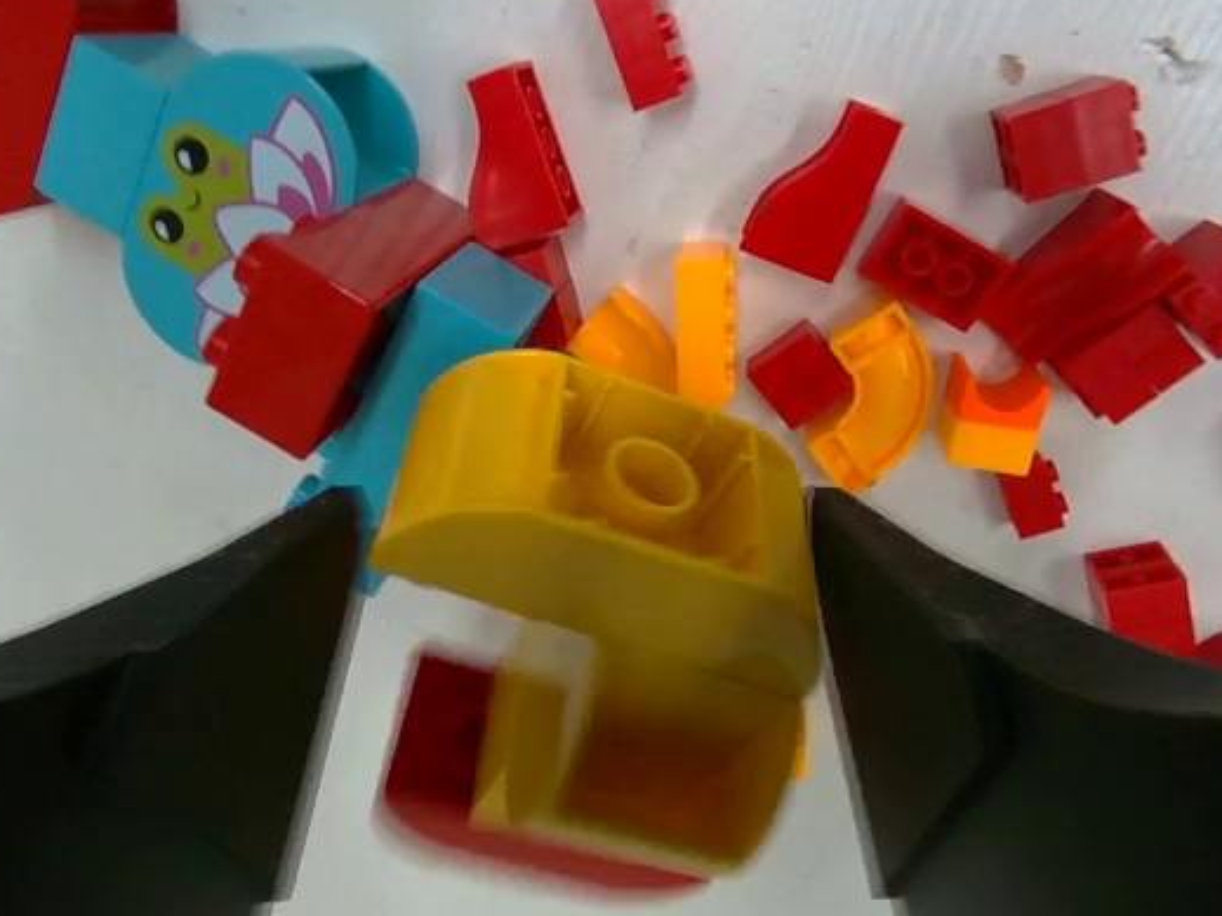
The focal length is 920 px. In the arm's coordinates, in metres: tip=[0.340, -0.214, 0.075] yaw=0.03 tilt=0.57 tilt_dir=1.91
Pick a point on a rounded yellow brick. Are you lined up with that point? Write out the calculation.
Rounded yellow brick: pixel (608, 512)
Spot straight below the gripper: (578, 506)
Gap right in the picture ≈ 0.010 m
Gap up in the picture ≈ 0.014 m
Picture right, in the arm's axes = (cos(yaw), sin(yaw)) = (cos(0.03), sin(0.03)) = (1.000, 0.030)
Picture up, in the arm's axes = (-sin(yaw), cos(yaw)) = (-0.030, 1.000)
Move = gap right · picture right + gap up · picture up = 0.010 · (1.000, 0.030) + 0.014 · (-0.030, 1.000) = (0.010, 0.014) m
Target = tip + move = (0.340, -0.214) + (0.010, 0.014) = (0.350, -0.200) m
Distance to move = √(0.010² + 0.014²) = 0.017 m
Lined up (within 0.02 m)? 0.017 < 0.02, so yes
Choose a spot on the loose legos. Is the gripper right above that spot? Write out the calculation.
Loose legos: pixel (1030, 276)
Spot straight below the gripper: (578, 506)
Gap right in the picture ≈ 0.076 m
Gap up in the picture ≈ 0.030 m
Picture right, in the arm's axes = (cos(yaw), sin(yaw)) = (cos(0.03), sin(0.03)) = (1.000, 0.030)
Picture up, in the arm's axes = (-sin(yaw), cos(yaw)) = (-0.030, 1.000)
Move = gap right · picture right + gap up · picture up = 0.076 · (1.000, 0.030) + 0.030 · (-0.030, 1.000) = (0.075, 0.032) m
Target = tip + move = (0.340, -0.214) + (0.075, 0.032) = (0.415, -0.182) m
Distance to move = √(0.075² + 0.032²) = 0.082 m
Lined up (within 0.02 m)? 0.082 ≥ 0.02, so no
